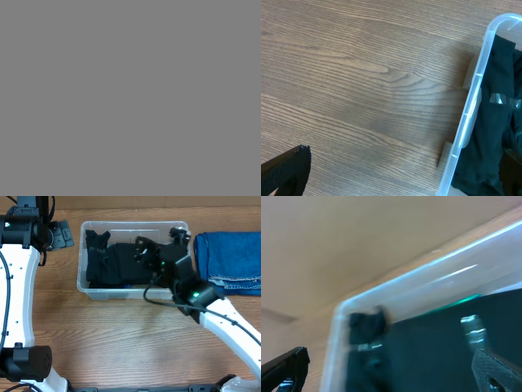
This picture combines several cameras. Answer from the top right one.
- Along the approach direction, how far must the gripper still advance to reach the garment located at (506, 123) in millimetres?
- Approx. 138 millimetres
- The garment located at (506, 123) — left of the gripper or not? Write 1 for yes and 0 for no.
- 0
